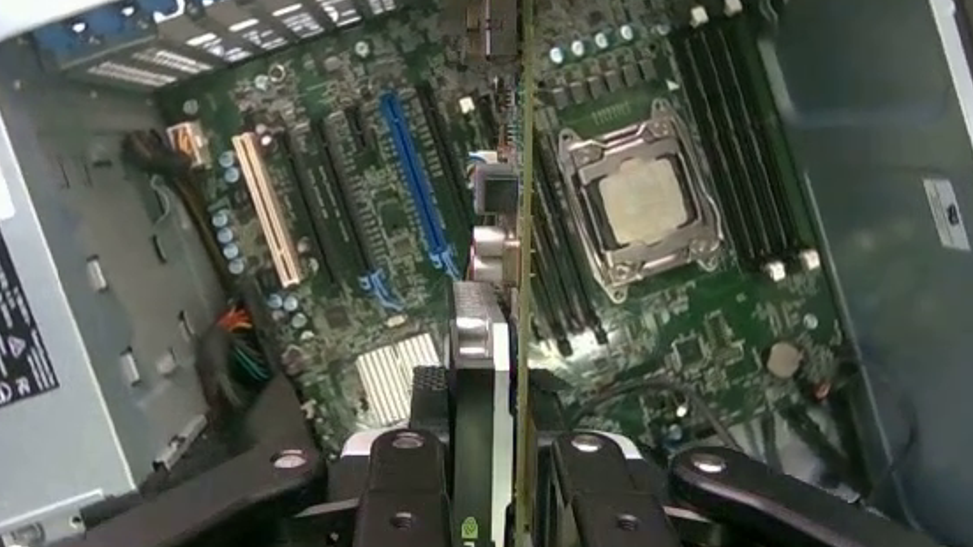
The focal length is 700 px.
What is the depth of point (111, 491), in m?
0.244
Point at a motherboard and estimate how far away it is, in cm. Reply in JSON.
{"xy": [337, 147], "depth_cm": 38.7}
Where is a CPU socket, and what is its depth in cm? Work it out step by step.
Position in the image: (647, 216)
Opposite edges: (617, 131), (665, 269)
Size in the image = sqrt((665 - 617)**2 + (269 - 131)**2) = 146 px
True size ~ 8.2 cm
Depth = focal length * true size / size in the image = 700 * 8.2 / 146 = 39.3 cm
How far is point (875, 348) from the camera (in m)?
0.374
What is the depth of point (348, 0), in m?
0.327
